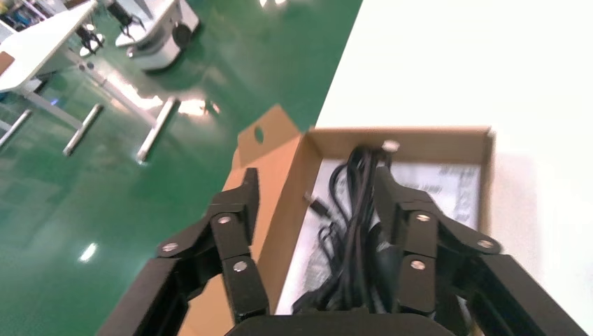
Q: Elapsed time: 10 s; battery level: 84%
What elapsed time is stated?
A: The stated elapsed time is 10 seconds.
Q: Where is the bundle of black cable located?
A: Inside the open box
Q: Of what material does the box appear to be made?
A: Cardboard
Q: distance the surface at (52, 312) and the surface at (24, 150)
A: 158.7 centimetres
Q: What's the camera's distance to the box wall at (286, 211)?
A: 30.5 centimetres
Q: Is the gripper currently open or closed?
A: Open
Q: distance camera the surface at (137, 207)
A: 159.4 centimetres
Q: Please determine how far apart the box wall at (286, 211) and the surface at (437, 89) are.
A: 21.8 centimetres
